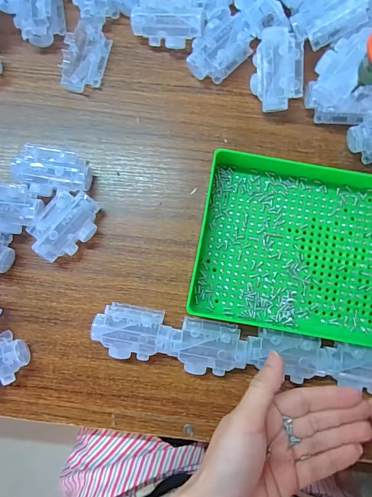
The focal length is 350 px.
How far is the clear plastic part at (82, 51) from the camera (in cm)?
35.8
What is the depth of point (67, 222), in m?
0.315
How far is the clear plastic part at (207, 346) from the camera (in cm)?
31.9
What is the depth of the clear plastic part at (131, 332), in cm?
32.0
